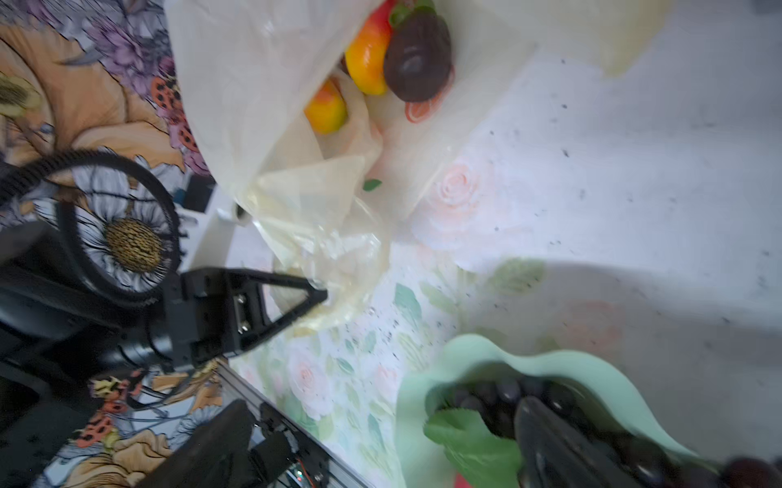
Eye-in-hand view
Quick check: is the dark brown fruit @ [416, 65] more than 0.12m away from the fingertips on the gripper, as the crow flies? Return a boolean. True
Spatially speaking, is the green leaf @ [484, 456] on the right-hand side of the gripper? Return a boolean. True
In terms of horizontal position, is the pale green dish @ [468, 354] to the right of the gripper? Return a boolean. True
